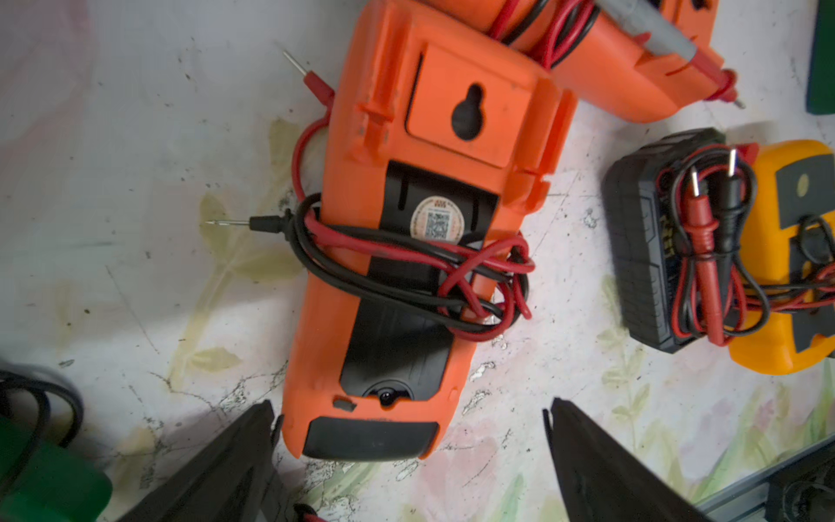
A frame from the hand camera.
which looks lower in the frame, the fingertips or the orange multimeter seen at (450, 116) the fingertips
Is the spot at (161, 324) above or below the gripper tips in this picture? above
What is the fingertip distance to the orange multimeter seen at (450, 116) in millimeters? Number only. 93
